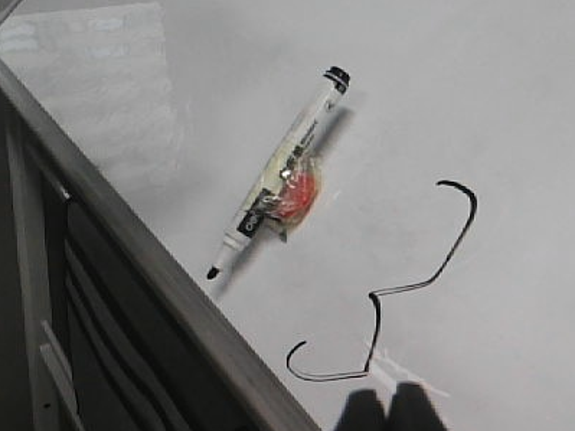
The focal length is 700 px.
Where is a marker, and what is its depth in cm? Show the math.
Pixel: (264, 193)
Edge pixels: (211, 279), (341, 69)
Apparent size = √((341 − 211)² + (279 − 69)²) = 247 px
Physical size ≈ 13.7 cm
Depth = focal length × physical size / apparent size = 700 × 13.7 / 247 = 38.8 cm
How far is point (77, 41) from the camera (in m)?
0.679
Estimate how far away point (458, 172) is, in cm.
35.8
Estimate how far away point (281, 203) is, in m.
0.391
